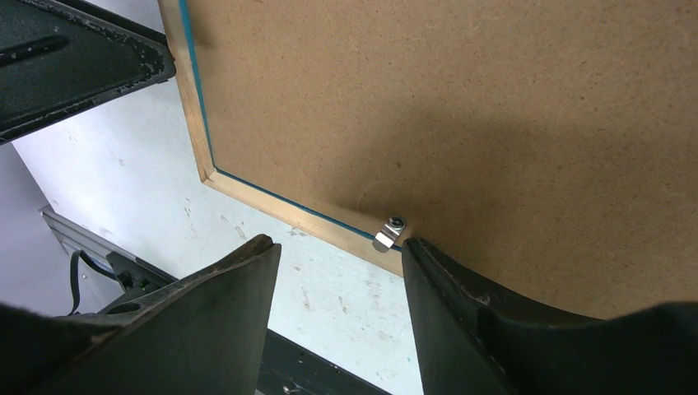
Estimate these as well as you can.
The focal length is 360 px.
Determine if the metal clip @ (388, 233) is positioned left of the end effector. no
